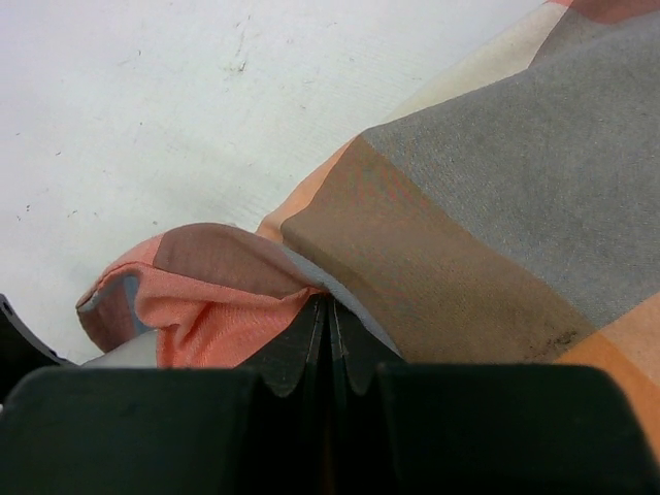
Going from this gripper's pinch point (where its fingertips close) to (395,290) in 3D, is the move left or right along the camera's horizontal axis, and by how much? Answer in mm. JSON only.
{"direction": "right", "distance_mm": 33}

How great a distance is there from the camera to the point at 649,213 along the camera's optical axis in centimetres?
18.9

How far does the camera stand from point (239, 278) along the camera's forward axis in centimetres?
15.8

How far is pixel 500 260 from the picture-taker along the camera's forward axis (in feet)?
0.61

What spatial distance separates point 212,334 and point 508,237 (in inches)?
5.52

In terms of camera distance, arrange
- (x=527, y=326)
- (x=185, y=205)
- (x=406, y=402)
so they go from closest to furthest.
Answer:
(x=406, y=402) < (x=527, y=326) < (x=185, y=205)

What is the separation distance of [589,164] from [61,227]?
0.37 m

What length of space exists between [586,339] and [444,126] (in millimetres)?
118

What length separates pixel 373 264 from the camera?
18.4cm

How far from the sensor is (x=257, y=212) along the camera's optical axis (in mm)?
312

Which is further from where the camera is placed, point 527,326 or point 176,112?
point 176,112

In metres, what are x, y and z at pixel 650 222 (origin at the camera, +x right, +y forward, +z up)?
(0.151, 0.188, 0.011)

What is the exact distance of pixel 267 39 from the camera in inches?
13.75

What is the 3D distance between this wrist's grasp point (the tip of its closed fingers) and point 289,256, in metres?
0.02

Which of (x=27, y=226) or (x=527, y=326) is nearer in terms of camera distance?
(x=527, y=326)

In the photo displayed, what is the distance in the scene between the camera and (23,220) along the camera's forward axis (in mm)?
335

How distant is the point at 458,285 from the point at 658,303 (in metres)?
0.09

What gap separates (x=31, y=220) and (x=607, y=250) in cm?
40.5

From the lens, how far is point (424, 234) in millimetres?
189

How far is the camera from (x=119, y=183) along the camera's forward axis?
1.091 ft

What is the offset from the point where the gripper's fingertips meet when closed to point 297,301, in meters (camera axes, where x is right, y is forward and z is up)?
(-0.009, 0.005, -0.002)

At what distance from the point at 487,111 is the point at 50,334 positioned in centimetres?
34.1

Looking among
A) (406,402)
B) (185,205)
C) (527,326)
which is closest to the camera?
(406,402)

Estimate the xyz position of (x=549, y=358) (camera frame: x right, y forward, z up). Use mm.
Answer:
(97, 176, -49)

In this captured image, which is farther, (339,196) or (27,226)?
(27,226)

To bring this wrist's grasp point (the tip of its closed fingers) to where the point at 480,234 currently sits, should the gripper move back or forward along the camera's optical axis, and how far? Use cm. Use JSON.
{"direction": "forward", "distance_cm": 4.0}

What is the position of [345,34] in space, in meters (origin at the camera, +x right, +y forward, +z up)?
(0.015, 0.342, 0.179)
